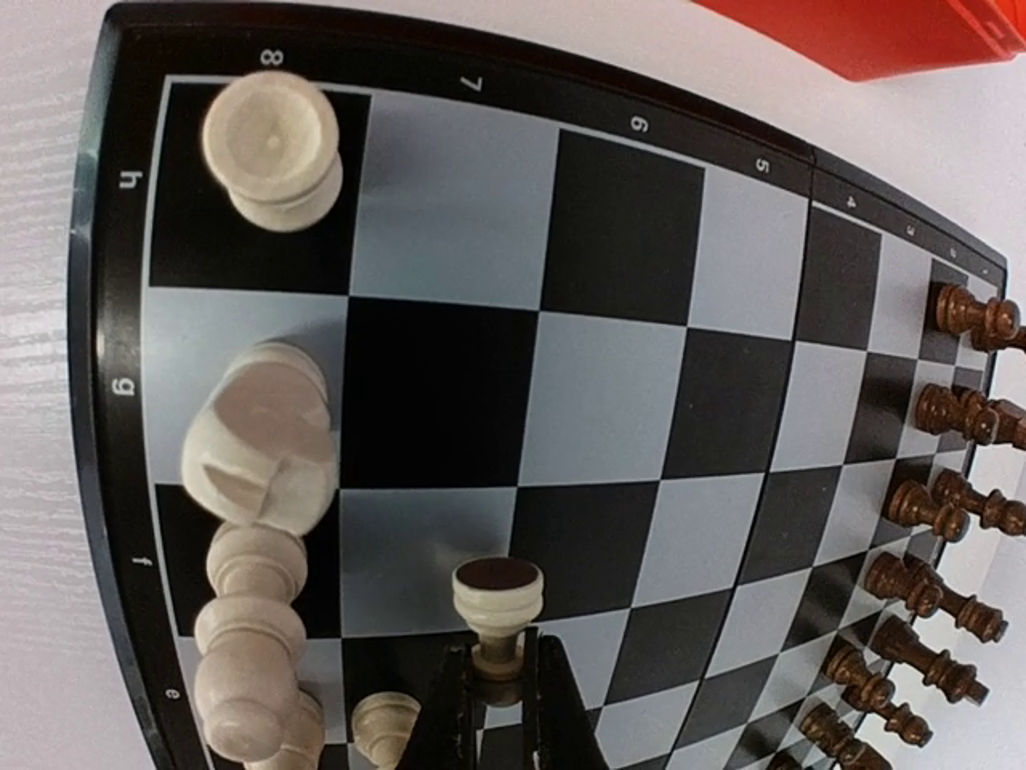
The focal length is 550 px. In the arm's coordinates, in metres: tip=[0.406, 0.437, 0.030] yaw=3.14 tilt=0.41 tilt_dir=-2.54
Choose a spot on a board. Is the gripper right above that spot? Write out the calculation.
Board: pixel (621, 336)
Where the gripper would land: (497, 666)
Offset right in the image ≈ 0.029 m
Offset up in the image ≈ 0.058 m
Image right, in the arm's axes = (cos(yaw), sin(yaw)) = (cos(3.14), sin(3.14)) = (-1.000, 0.002)
Image up, in the arm's axes = (-sin(yaw), cos(yaw)) = (-0.002, -1.000)
Move = offset right × image right + offset up × image up = 0.029 × (-1.000, 0.002) + 0.058 × (-0.002, -1.000) = (-0.029, -0.058) m
Target = tip + move = (0.406, 0.437) + (-0.029, -0.058) = (0.377, 0.379) m
Length of the move = √((-0.029)² + (-0.058)²) = 0.065 m
Lined up (within 0.02 m)? 0.065 ≥ 0.02, so no
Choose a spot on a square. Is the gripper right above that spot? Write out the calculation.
Square: pixel (603, 384)
Where the gripper would land: (497, 666)
Offset right in the image ≈ 0.025 m
Offset up in the image ≈ 0.049 m
Image right, in the arm's axes = (cos(yaw), sin(yaw)) = (cos(3.14), sin(3.14)) = (-1.000, 0.002)
Image up, in the arm's axes = (-sin(yaw), cos(yaw)) = (-0.002, -1.000)
Move = offset right × image right + offset up × image up = 0.025 × (-1.000, 0.002) + 0.049 × (-0.002, -1.000) = (-0.025, -0.049) m
Target = tip + move = (0.406, 0.437) + (-0.025, -0.049) = (0.381, 0.388) m
Length of the move = √((-0.025)² + (-0.049)²) = 0.055 m
Lined up (within 0.02 m)? 0.055 ≥ 0.02, so no
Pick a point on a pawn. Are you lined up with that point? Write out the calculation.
Pawn: pixel (497, 589)
Where the gripper would land: (497, 666)
Offset right in the image ≈ -0.001 m
Offset up in the image ≈ 0.020 m
Image right, in the arm's axes = (cos(yaw), sin(yaw)) = (cos(3.14), sin(3.14)) = (-1.000, 0.002)
Image up, in the arm's axes = (-sin(yaw), cos(yaw)) = (-0.002, -1.000)
Move = offset right × image right + offset up × image up = -0.001 × (-1.000, 0.002) + 0.020 × (-0.002, -1.000) = (0.001, -0.020) m
Target = tip + move = (0.406, 0.437) + (0.001, -0.020) = (0.407, 0.417) m
Length of the move = √(0.001² + (-0.020)²) = 0.02002 m
Lined up (within 0.02 m)? 0.02002 ≥ 0.02, so no
